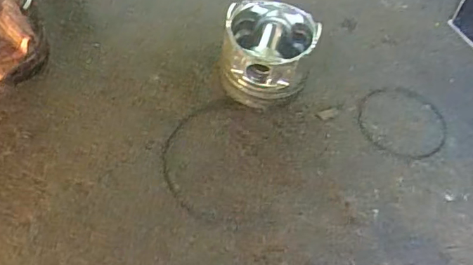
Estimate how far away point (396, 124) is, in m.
0.569
